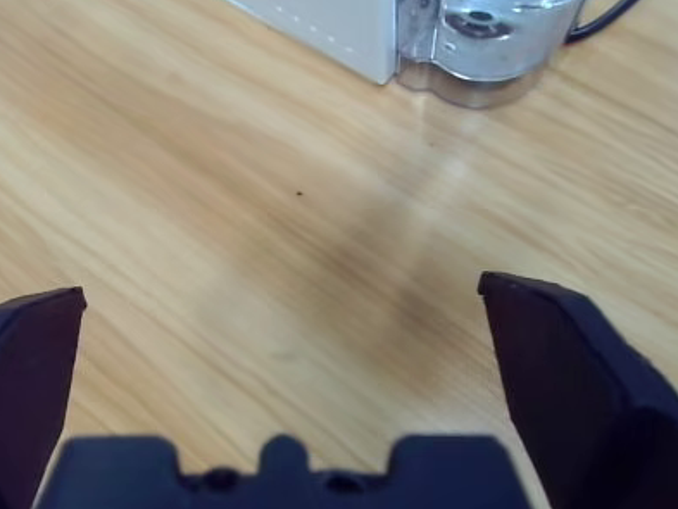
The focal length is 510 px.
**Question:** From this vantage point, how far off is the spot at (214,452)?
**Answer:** approx. 259 mm

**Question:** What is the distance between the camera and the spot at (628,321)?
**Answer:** approx. 257 mm

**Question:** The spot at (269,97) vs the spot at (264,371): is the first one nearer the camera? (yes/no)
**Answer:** no

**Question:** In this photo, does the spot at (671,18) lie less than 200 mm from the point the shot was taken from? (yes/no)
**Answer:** no

